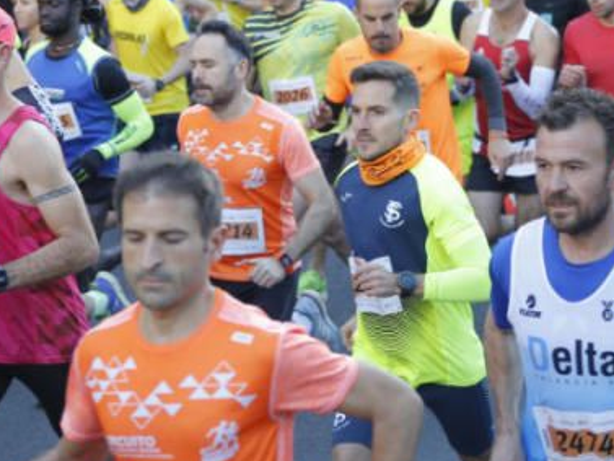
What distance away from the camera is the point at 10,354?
535cm

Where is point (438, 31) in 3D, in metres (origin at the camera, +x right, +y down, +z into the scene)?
(0.68, -1.03, 8.87)

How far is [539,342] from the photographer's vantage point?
414cm

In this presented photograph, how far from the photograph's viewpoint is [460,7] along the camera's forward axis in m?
8.97

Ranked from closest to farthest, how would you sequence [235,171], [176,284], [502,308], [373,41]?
[176,284]
[502,308]
[235,171]
[373,41]

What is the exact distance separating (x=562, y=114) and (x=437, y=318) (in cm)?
157

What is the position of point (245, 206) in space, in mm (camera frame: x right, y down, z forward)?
(-228, -92, 6437)

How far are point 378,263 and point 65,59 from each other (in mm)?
3670

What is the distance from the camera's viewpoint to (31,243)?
5.34 metres

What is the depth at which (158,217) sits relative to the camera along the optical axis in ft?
11.5

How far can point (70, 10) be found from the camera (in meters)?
7.95

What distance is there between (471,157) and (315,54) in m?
1.04

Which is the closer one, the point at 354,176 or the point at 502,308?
the point at 502,308

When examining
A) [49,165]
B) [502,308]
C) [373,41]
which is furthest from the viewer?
[373,41]

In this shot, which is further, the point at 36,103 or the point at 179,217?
the point at 36,103

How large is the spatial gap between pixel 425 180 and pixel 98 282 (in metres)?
2.55

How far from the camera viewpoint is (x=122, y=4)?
10.5m

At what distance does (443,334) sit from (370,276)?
0.71 meters

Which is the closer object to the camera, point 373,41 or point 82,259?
point 82,259

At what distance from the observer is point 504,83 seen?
28.8 ft

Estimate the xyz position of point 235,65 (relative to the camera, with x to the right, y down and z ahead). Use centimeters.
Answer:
(-27, -61, 642)

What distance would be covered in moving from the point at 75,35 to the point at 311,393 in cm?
478

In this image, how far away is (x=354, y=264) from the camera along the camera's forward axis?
17.5ft
